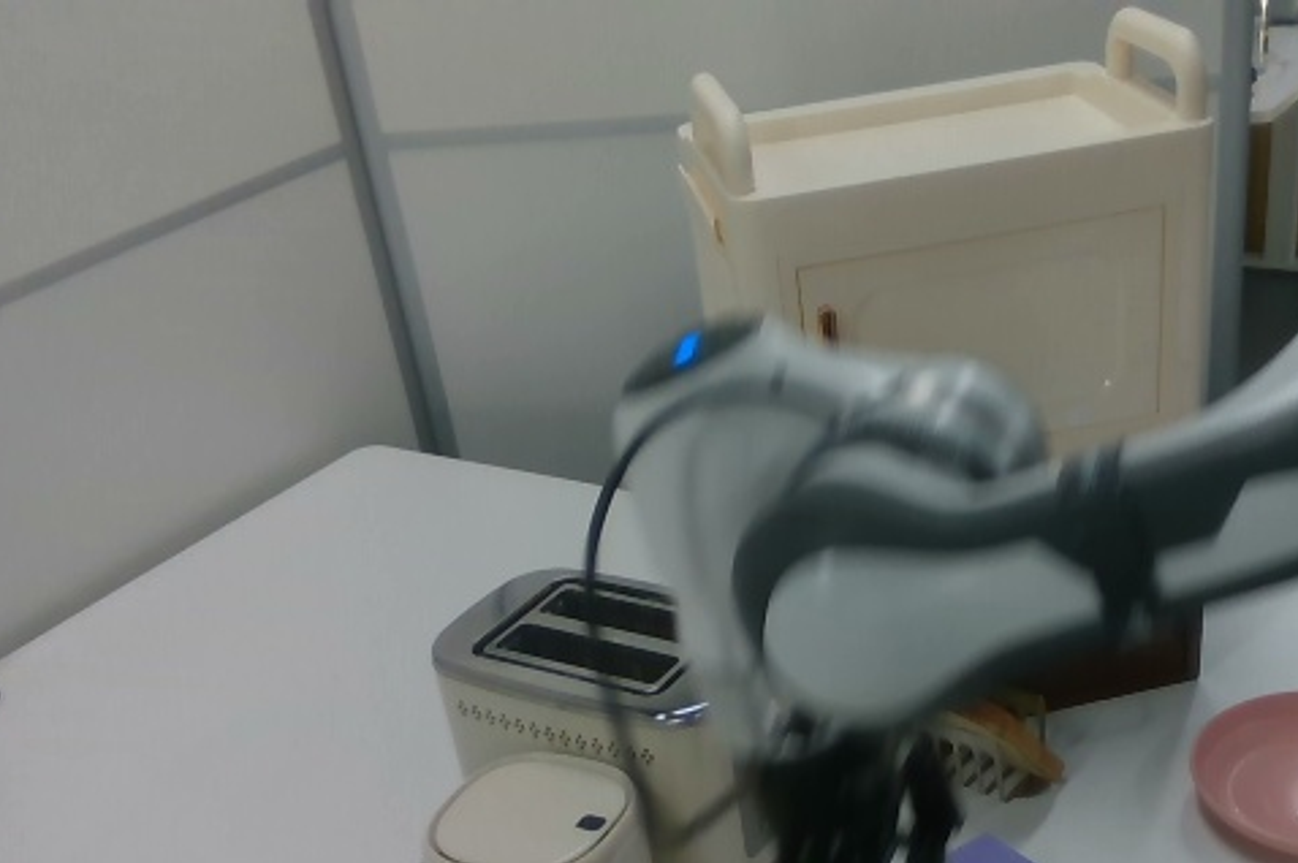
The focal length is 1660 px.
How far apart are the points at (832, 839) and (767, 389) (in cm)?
23.3
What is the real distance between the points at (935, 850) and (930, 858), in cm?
0.9
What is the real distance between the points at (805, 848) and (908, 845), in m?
0.070
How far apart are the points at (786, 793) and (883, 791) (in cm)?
4.7
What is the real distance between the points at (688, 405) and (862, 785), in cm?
20.3
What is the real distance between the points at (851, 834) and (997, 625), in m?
0.243
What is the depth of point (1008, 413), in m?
0.680
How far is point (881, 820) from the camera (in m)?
0.812
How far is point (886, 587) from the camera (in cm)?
58.4
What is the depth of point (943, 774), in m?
0.856
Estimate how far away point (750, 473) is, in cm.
68.2
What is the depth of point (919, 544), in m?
0.581
